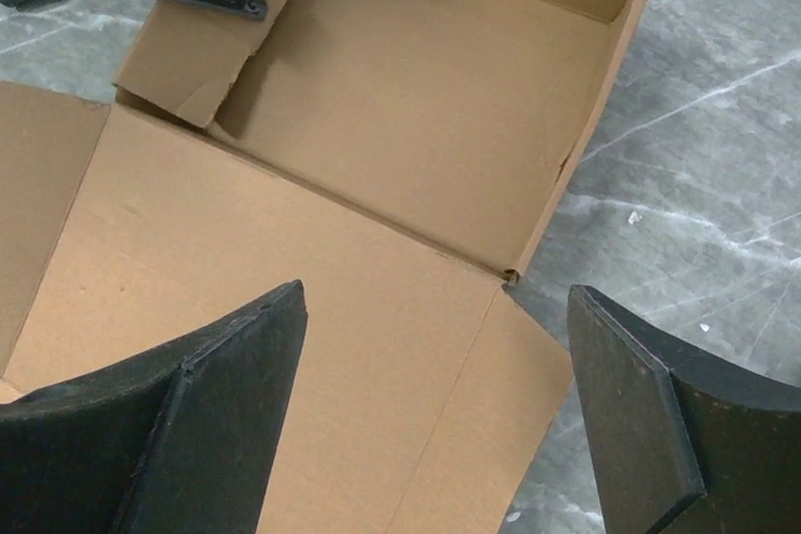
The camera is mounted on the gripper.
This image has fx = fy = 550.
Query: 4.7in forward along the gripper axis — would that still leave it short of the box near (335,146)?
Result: Yes
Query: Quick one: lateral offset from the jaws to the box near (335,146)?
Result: I'd say 76mm to the left.
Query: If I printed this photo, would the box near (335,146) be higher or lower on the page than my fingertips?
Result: In the photo, the box near (335,146) appears higher than the fingertips.
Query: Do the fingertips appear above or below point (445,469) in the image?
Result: The fingertips appear above point (445,469) in the image.
